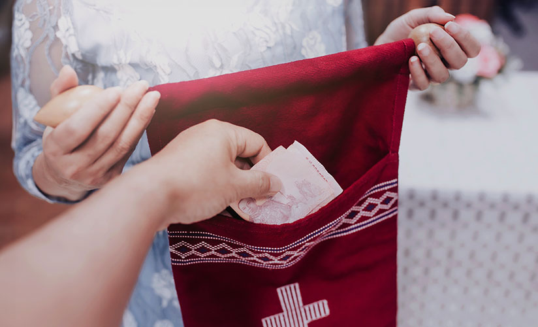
**Question:** How wide does the folded money located at <294, 189> measure? Roughly is fine.
**Answer:** Something like 3 inches.

**Question:** For this image, determine the depth of the folded money located at <294, 189>. Roughly is fine.
**Answer:** Roughly 14 inches from the viewpoint.

